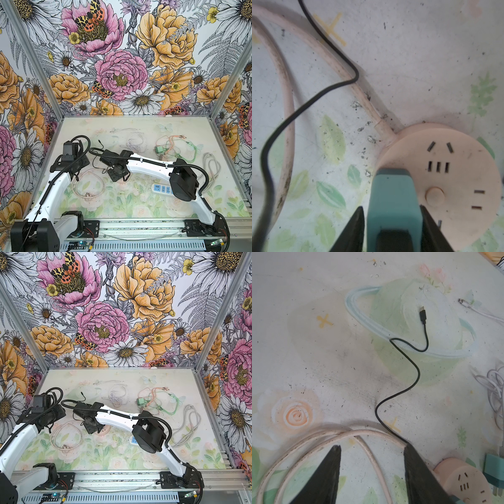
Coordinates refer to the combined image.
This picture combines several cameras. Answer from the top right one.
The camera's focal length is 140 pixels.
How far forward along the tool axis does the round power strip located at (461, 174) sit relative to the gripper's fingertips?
18 mm
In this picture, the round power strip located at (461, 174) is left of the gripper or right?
right
